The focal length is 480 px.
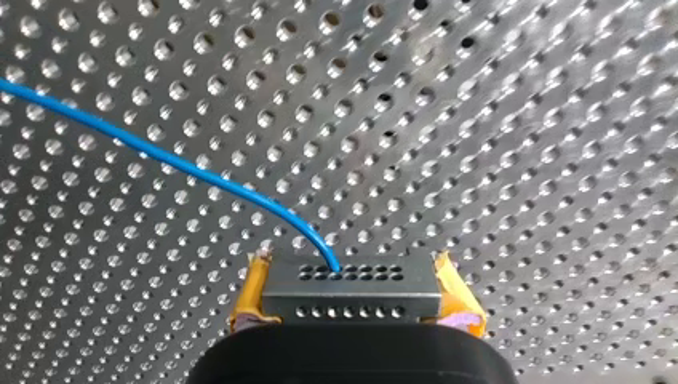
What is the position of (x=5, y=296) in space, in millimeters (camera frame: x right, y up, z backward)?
(-231, -63, -332)

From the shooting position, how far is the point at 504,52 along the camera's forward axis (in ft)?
0.721

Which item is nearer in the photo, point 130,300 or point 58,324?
point 130,300

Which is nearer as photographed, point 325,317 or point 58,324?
point 325,317

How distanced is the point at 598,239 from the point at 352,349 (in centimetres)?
24.0

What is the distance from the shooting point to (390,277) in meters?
0.115

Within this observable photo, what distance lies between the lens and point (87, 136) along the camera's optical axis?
0.261m

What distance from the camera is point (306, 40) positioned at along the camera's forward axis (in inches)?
8.77

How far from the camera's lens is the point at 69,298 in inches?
12.96

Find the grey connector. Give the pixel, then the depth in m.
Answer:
[352,290], 0.110 m

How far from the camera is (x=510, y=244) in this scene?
0.279 m

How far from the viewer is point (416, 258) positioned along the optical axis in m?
0.122

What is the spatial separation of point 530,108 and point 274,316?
17.7cm

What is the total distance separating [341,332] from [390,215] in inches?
7.57

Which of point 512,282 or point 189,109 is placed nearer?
point 189,109

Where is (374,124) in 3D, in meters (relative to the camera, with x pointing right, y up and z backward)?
(0.017, 0.041, -0.243)

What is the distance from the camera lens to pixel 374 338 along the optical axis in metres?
0.083

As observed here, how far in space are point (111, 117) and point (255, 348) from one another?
8.33 inches
